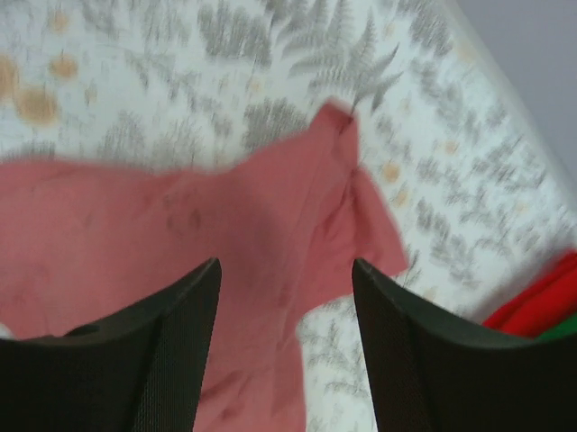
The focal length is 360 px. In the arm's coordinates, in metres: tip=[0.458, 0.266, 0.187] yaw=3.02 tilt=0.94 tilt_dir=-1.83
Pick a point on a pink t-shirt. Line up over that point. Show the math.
Pink t-shirt: pixel (95, 238)
Where the gripper would land: (254, 251)
Error right in the picture ~ -0.106 m
Error up in the picture ~ 0.011 m
Picture right, in the arm's axes = (cos(yaw), sin(yaw)) = (cos(3.02), sin(3.02)) = (-0.993, 0.121)
Picture up, in the arm's axes = (-sin(yaw), cos(yaw)) = (-0.121, -0.993)
Move = error right * picture right + error up * picture up = -0.106 * (-0.993, 0.121) + 0.011 * (-0.121, -0.993) = (0.104, -0.024) m
New position = tip + move = (0.458, 0.266) + (0.104, -0.024) = (0.562, 0.242) m
Length of the move = sqrt(0.104**2 + (-0.024)**2) = 0.107 m
Already lined up (within 0.02 m)? 0.107 >= 0.02, so no
